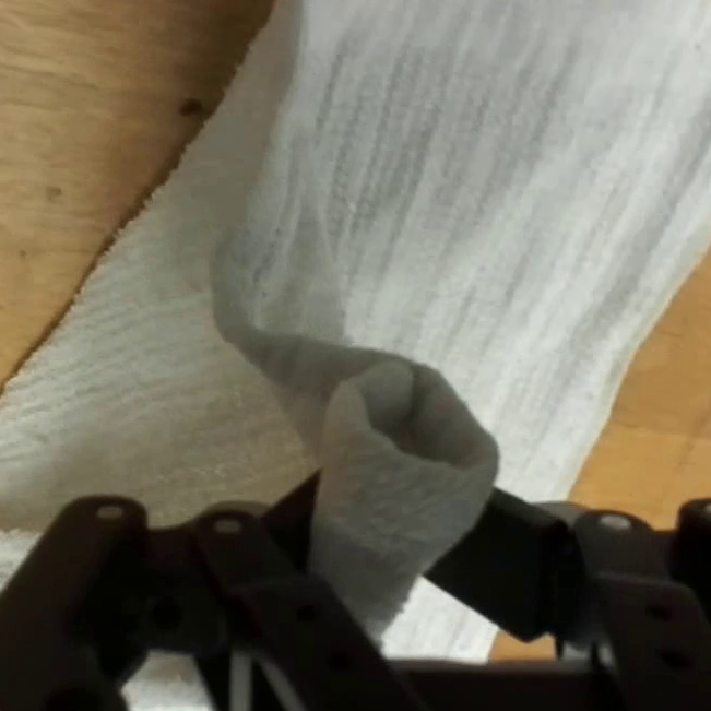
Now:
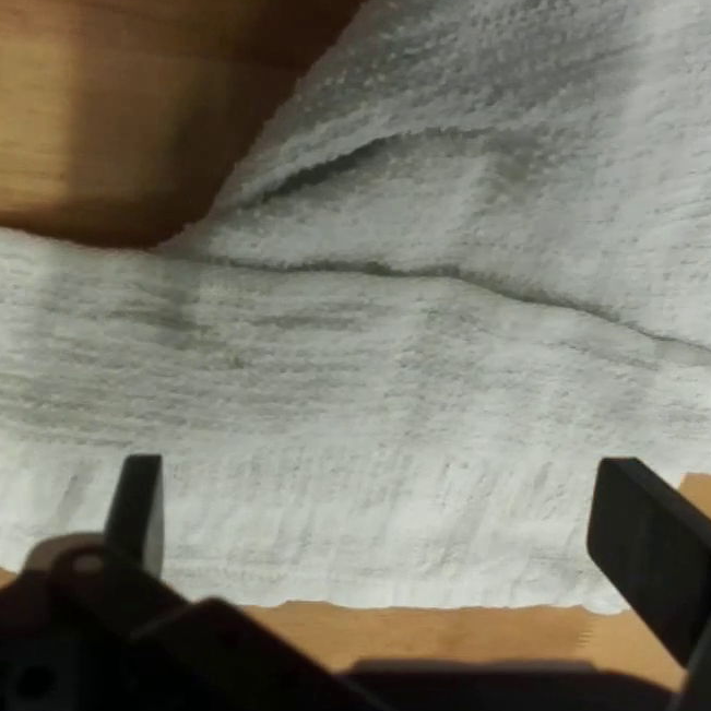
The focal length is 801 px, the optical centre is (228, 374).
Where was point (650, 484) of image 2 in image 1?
on the gripper
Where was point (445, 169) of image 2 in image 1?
hidden
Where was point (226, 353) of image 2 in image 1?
hidden
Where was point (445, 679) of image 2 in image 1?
on the gripper
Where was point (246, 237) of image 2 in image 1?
hidden
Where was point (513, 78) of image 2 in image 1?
hidden
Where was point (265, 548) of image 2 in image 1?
out of view
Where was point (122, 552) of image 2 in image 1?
on the gripper
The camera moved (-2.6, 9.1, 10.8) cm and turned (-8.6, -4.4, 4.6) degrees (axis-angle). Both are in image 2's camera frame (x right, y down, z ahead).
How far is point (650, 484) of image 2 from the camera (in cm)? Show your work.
Same point in image 1: it moves with the camera, so can't triangulate
Depth by eye ≈ 14.1 cm
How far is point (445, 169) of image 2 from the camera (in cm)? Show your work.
Same point in image 1: hidden, so can't triangulate
Depth by eye ≈ 20.3 cm
